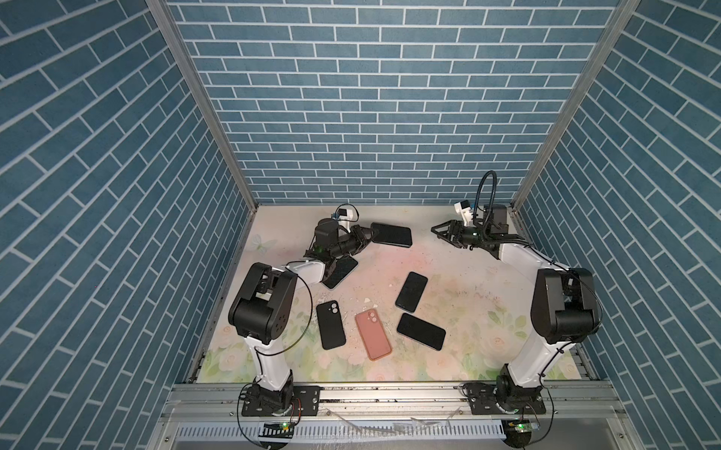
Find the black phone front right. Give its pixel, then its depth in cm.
(429, 334), 89.5 cm
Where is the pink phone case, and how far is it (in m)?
(376, 342), 0.857 m
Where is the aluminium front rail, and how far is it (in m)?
(180, 402), 0.760 m
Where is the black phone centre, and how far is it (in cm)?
(408, 299), 94.2 cm
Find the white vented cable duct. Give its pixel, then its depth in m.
(223, 431), 0.713 m
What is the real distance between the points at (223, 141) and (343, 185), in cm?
47.3
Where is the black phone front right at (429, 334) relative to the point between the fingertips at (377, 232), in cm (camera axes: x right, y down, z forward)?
16.5, 33.2, -1.6
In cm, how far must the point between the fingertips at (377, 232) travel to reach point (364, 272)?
19.6
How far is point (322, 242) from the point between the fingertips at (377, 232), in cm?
22.1
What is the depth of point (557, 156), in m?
1.014
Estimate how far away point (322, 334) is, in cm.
87.1
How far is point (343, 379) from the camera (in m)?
0.792
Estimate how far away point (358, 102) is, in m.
0.914
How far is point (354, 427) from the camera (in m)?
0.716
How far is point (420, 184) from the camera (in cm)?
118.5
